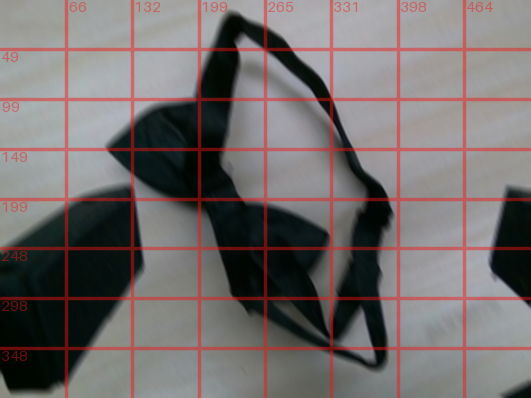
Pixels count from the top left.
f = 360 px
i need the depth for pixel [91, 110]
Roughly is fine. 177 mm
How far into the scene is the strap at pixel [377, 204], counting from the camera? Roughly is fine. 163 mm
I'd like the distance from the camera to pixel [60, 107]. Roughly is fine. 177 mm
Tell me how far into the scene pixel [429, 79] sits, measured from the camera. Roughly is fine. 181 mm
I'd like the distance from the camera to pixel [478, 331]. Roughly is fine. 162 mm
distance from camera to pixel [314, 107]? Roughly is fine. 178 mm
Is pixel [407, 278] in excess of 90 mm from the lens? Yes
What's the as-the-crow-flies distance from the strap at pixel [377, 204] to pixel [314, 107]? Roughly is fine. 58 mm
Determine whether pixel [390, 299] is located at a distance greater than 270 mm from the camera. No
